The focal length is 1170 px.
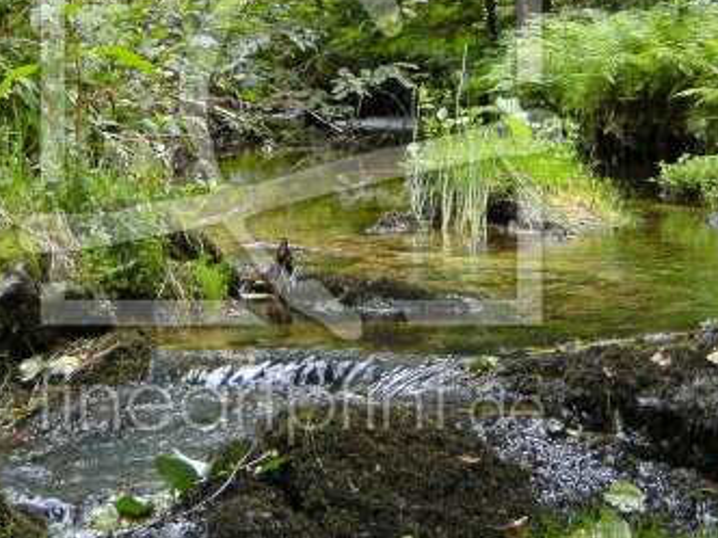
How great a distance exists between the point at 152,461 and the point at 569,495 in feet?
3.98

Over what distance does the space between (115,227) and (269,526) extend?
229 cm

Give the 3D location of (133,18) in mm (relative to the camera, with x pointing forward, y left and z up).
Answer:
(5229, 1037, 1148)

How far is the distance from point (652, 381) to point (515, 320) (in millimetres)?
1369

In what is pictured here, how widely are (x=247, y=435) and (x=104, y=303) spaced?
134cm

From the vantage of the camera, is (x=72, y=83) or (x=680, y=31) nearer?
(x=72, y=83)

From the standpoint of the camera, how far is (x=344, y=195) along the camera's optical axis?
358 inches

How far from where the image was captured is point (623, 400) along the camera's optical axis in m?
3.74

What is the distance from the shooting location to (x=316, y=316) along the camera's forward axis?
5.24m

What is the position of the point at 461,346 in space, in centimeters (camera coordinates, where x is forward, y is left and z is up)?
(471, -40, -30)

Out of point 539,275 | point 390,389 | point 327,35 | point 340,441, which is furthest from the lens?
point 327,35

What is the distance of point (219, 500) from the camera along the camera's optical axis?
3003 millimetres

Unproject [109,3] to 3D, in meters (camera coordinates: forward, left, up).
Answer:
(5.21, 1.14, 1.22)

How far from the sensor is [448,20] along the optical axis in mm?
13489

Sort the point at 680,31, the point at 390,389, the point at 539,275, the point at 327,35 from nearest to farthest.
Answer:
the point at 390,389, the point at 539,275, the point at 680,31, the point at 327,35

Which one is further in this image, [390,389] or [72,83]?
[72,83]

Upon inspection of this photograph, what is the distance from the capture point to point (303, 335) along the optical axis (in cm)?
491

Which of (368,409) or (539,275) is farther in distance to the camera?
(539,275)

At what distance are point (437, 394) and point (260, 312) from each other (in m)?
1.35

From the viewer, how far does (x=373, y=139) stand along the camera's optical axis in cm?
1182

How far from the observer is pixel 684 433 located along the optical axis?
353 centimetres

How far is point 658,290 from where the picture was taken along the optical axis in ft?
18.1

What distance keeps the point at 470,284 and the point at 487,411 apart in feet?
6.66
